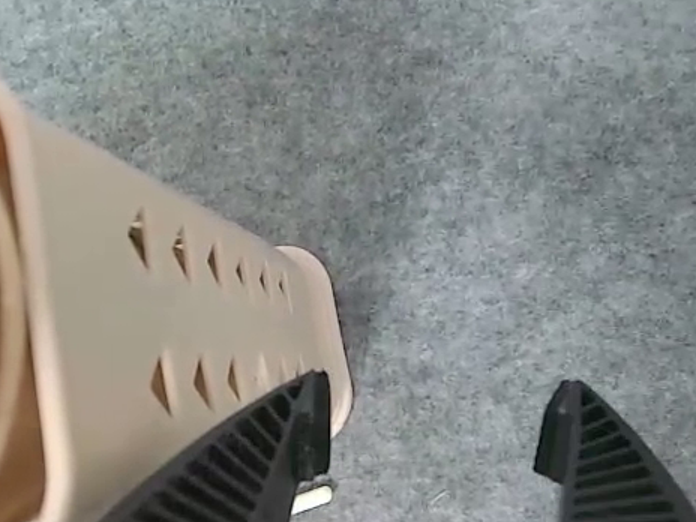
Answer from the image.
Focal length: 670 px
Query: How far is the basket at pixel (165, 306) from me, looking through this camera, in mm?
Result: 127 mm, roughly.
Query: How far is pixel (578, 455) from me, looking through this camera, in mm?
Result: 105 mm, roughly.
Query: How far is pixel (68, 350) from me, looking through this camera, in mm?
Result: 94 mm, roughly.
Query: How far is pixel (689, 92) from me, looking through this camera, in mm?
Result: 225 mm, roughly.
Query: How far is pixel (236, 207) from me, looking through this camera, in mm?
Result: 262 mm, roughly.
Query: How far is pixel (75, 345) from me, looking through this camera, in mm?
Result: 96 mm, roughly.
